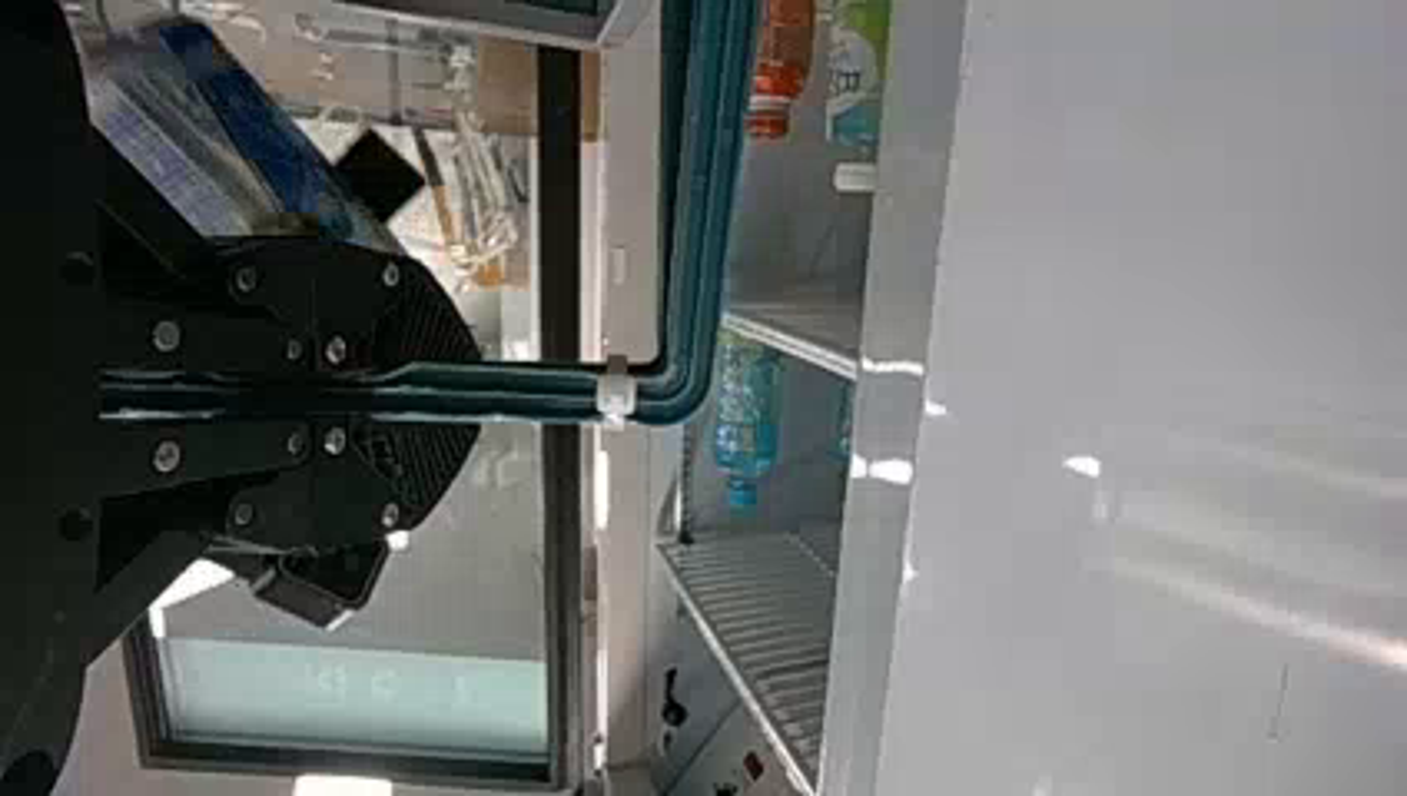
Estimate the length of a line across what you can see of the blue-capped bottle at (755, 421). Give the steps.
Actual size ≈ 5.9 cm
Edges: (718, 420), (778, 423)
Apparent size = √((778 − 718)² + (423 − 420)²) = 60 px
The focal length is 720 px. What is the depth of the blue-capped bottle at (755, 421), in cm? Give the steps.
Distance from the camera = focal length × actual size / apparent size = 720 × 5.9 / 60 = 70.8 cm
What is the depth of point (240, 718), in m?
0.901
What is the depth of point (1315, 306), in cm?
29.9
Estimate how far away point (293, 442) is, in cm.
12.8
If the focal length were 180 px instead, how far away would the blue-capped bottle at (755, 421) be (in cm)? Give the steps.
Distance from the camera = focal length × actual size / apparent size = 180 × 5.9 / 60 = 17.7 cm
